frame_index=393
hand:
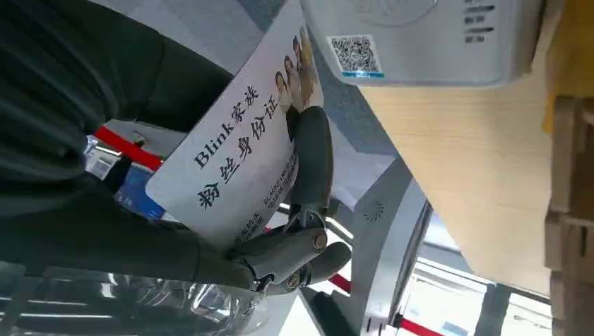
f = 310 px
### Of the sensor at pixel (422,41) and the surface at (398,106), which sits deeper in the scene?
The surface at (398,106).

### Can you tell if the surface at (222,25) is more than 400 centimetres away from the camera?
No.

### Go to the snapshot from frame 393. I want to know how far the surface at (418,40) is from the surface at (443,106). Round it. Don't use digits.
Eight centimetres.

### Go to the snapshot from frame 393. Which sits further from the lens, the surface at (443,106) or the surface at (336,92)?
The surface at (336,92).

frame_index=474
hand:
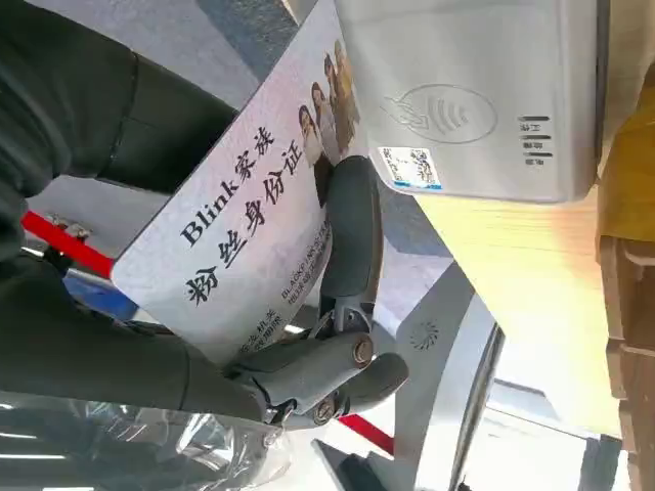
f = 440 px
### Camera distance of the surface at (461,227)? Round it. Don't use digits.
Twenty-seven centimetres.

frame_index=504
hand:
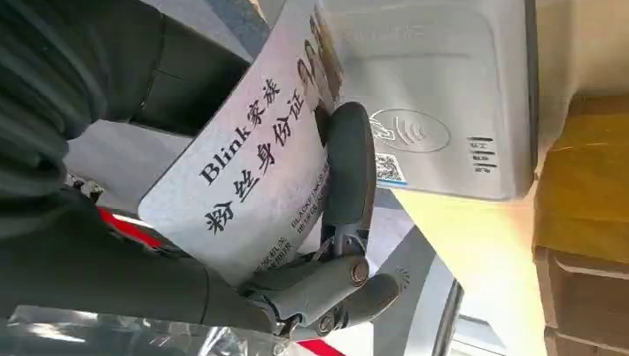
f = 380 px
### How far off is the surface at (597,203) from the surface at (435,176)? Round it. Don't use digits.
Seven centimetres.

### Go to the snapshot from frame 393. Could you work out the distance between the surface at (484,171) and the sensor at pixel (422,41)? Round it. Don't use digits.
Sixteen centimetres.

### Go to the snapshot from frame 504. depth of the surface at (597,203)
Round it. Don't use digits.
Eleven centimetres.

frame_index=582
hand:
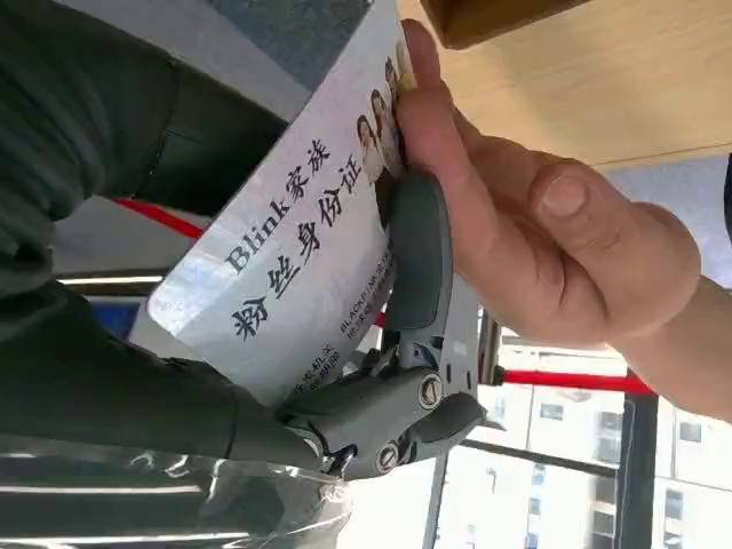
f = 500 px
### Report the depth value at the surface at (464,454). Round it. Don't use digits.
Three hundred eighty-one centimetres.

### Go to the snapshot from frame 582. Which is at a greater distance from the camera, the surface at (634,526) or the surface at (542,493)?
The surface at (542,493).

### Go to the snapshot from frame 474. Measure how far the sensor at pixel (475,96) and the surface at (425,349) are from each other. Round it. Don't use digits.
One hundred twenty-three centimetres.

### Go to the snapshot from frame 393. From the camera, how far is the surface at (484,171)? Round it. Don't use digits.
Twenty-three centimetres.

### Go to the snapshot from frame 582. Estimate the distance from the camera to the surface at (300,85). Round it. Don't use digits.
One hundred seventy-nine centimetres.

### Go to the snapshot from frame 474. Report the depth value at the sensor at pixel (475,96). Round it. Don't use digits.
Fourteen centimetres.

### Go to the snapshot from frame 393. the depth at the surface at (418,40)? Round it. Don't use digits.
Twelve centimetres.

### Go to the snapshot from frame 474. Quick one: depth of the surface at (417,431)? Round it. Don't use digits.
One hundred seventeen centimetres.

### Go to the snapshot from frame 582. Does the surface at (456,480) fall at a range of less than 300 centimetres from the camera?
No.

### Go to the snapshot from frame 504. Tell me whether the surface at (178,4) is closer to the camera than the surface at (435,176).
No.

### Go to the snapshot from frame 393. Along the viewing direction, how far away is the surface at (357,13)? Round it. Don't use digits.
Twelve centimetres.

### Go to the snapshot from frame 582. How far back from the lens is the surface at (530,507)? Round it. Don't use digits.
Three hundred thirty-six centimetres.

